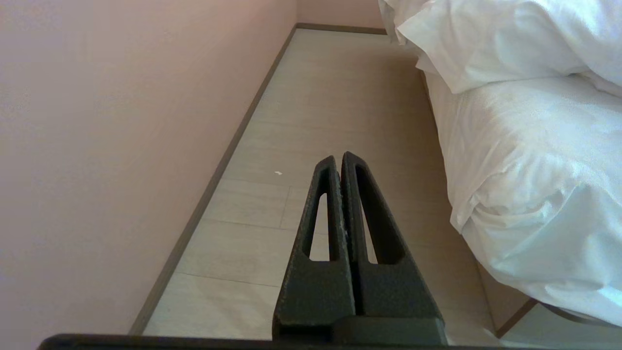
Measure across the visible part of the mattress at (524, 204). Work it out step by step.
Real size ≈ 36.7 cm
Endpoints: (524, 80), (524, 292)
Apparent size = 292 − 80 = 212 px
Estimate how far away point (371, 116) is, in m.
1.42
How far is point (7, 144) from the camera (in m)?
0.40
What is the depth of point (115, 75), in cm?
57.4
